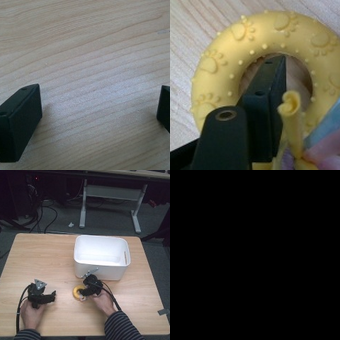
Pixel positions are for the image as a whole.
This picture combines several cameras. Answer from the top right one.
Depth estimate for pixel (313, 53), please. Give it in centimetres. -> 9.5 centimetres from the camera.
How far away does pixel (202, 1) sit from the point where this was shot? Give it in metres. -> I'd say 0.136 metres.
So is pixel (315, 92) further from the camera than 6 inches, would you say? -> no
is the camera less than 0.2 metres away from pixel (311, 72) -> yes
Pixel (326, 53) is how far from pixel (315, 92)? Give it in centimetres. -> It comes to 1.6 centimetres.
